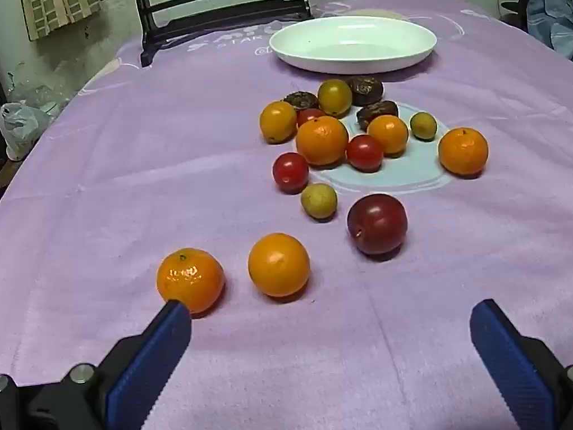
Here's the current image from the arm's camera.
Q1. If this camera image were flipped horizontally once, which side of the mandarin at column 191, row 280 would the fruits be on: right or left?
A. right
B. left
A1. B

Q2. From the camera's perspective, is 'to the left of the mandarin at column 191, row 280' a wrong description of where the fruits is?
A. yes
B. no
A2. A

